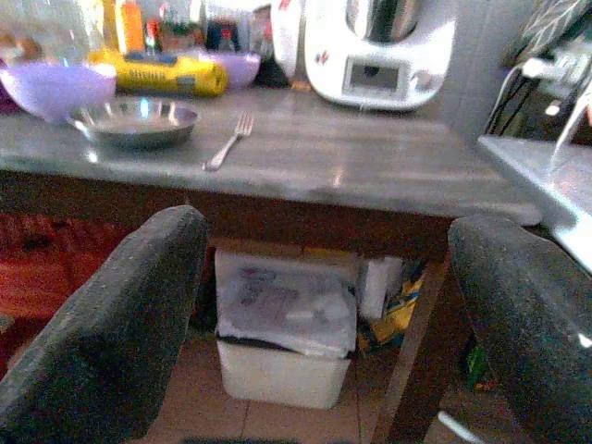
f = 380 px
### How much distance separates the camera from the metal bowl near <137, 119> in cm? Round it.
52 centimeters

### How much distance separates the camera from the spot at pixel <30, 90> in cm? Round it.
48 centimeters

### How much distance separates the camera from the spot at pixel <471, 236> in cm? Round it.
9 centimeters

